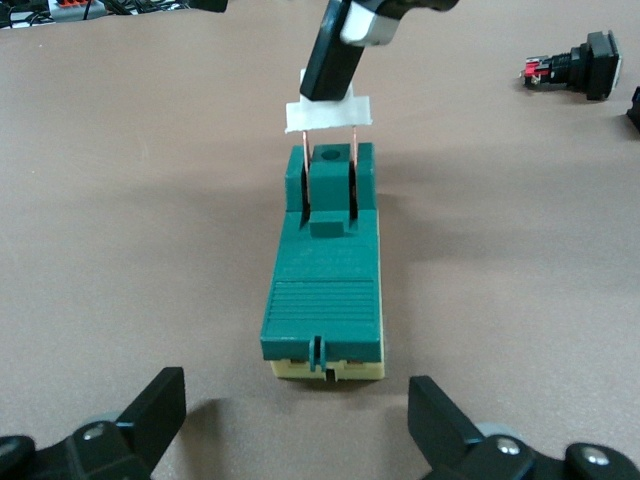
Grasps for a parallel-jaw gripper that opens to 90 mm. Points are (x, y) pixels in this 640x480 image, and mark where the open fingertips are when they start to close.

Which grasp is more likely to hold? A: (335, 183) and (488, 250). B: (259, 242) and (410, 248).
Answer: B

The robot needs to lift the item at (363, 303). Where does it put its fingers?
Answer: [[259, 267], [405, 264]]

